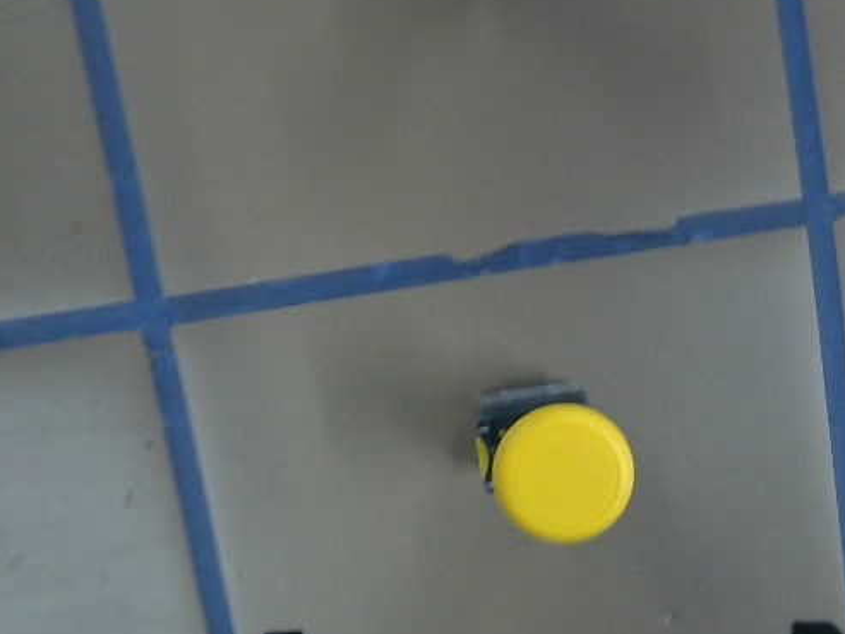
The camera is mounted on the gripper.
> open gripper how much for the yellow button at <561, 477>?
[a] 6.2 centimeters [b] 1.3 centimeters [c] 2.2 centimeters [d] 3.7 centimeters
d
